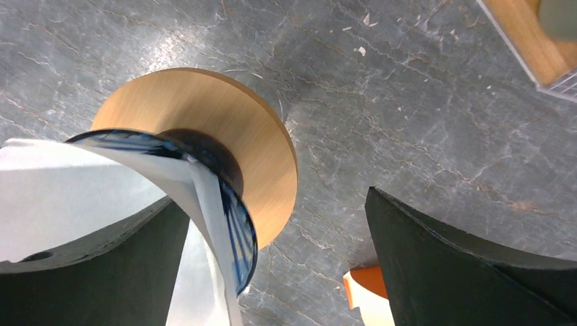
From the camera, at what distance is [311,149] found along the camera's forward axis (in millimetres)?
319

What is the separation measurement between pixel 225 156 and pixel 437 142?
22.7 cm

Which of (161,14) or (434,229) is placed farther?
(161,14)

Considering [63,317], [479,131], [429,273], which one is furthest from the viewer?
[479,131]

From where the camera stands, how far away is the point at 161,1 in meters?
0.271

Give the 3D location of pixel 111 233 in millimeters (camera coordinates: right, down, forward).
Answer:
(-52, 21, 91)

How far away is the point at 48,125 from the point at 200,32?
0.203 metres

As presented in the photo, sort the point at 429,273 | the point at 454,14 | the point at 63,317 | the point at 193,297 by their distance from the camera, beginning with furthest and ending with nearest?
the point at 454,14 > the point at 193,297 > the point at 429,273 > the point at 63,317

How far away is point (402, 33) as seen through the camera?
268 mm

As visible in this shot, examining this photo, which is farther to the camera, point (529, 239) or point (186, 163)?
point (529, 239)

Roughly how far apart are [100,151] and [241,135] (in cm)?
7.2

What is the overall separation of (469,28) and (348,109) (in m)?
0.119

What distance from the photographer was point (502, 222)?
1.104ft

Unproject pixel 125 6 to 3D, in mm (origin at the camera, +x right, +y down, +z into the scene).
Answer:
(-146, -141, 275)

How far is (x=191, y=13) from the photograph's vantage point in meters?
0.274

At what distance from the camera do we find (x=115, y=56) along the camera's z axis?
295 mm

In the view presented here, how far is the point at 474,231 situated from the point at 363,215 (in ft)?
0.396

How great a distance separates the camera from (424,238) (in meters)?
0.091

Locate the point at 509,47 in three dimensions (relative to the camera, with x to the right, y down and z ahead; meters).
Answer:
(0.185, -0.097, 0.263)

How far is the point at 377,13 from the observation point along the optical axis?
26.3cm

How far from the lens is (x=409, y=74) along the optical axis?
0.923ft

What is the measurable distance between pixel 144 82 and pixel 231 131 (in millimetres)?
50

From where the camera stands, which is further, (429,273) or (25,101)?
(25,101)
